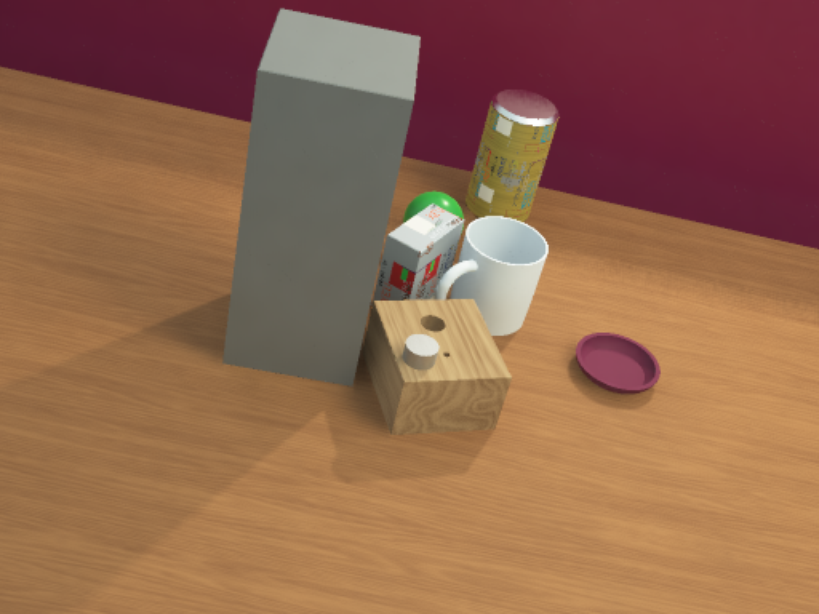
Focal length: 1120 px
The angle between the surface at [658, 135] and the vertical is 0 deg.
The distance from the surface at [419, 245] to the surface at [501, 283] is 7.7 cm.
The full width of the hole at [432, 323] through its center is 2.0 cm.
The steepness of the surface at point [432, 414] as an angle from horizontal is 90 deg.
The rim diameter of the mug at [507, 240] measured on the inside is 6.8 cm.
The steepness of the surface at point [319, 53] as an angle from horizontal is 0 deg.
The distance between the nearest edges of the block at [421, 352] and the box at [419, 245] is 3.2 cm.
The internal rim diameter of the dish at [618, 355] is 6.6 cm.
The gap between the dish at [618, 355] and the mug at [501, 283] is 5.2 cm.
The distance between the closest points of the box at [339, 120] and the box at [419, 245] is 0.7 cm.
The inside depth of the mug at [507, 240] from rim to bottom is 7.4 cm.
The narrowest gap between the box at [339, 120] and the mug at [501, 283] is 5.5 cm.
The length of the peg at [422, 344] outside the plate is 1.4 cm.
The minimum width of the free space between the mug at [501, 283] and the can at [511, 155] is 10.4 cm.
